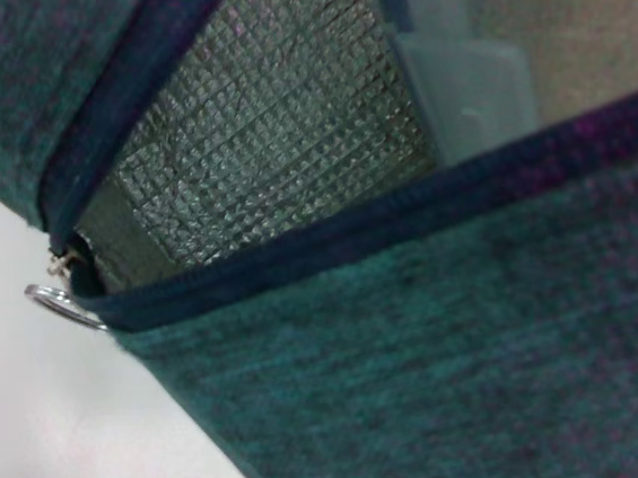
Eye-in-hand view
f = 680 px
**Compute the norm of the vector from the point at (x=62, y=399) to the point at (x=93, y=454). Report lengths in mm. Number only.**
24

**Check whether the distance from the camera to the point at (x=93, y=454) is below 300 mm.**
yes

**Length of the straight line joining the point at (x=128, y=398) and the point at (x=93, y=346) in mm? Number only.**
25

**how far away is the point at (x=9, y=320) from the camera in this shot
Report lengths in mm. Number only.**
274

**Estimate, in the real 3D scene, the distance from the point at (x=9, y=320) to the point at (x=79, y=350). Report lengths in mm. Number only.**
33

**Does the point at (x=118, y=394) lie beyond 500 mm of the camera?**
no

